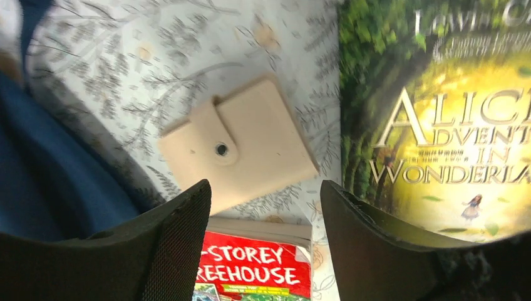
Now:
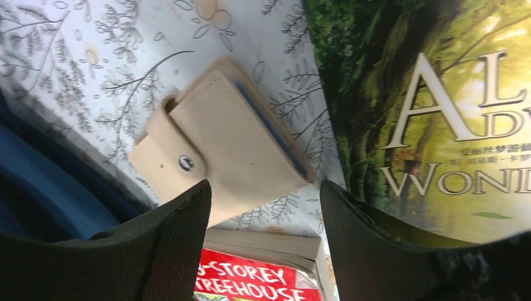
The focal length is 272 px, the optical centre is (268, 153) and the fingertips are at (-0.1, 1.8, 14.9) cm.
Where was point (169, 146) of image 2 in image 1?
[209, 134]
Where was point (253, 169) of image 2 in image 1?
[278, 158]
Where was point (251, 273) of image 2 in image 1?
[250, 255]
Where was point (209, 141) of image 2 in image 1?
[246, 133]
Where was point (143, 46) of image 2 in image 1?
[199, 54]
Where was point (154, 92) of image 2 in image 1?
[196, 91]
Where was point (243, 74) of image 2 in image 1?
[280, 87]
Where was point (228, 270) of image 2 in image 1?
[226, 254]
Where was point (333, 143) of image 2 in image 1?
[336, 146]
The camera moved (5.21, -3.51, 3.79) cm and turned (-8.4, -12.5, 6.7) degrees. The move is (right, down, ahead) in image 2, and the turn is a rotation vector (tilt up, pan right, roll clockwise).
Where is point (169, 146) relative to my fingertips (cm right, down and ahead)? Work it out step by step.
Same point in image 1: (209, 134)
Lens distortion: small
Corrected for the turn = (209, 134) rotated by (8.4, 12.5, -6.7) degrees = (265, 98)
Parallax in x = 265 - 169 = 96 px
Pixels from centre = 265 - 268 = -3 px
Depth = (focal length * move right - pixels from centre * move ahead) / parallax = (272 * 5.21 - (-3) * 3.79) / 96 = (1417.12 - (-11.37)) / 96 = 1428.49 / 96 = 14.9 cm
Right of the camera = (x - centre x) * depth / focal length = (169 - 268) * 14.9 / 272 = -5.4 cm
Down from the camera = (y - centre y) * depth / focal length = (146 - 153) * 14.9 / 272 = -0.4 cm
Offset = (right, down, depth) - fingertips = (-5.4, -0.4, 14.9) - (-0.1, 1.8, 14.9) = (-5.3, -2.2, 0.0) cm
Is that point where the fingertips would close? no
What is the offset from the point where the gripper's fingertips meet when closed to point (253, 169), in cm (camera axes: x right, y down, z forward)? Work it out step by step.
Same point in image 1: (278, 158)
Lens distortion: small
Corrected for the turn = (278, 158) rotated by (8.4, 12.5, -6.7) degrees = (337, 113)
Parallax in x = 337 - 253 = 84 px
Pixels from centre = 337 - 268 = 69 px
Depth = (focal length * move right - pixels from centre * move ahead) / parallax = (272 * 5.21 - 69 * 3.79) / 84 = (1417.12 - 261.51) / 84 = 1155.61 / 84 = 13.8 cm
Right of the camera = (x - centre x) * depth / focal length = (253 - 268) * 13.8 / 272 = -0.8 cm
Down from the camera = (y - centre y) * depth / focal length = (169 - 153) * 13.8 / 272 = 0.8 cm
Offset = (right, down, depth) - fingertips = (-0.8, 0.8, 13.8) - (-0.1, 1.8, 14.9) = (-0.7, -1.0, -1.1) cm
Is that point where the fingertips would close? maybe
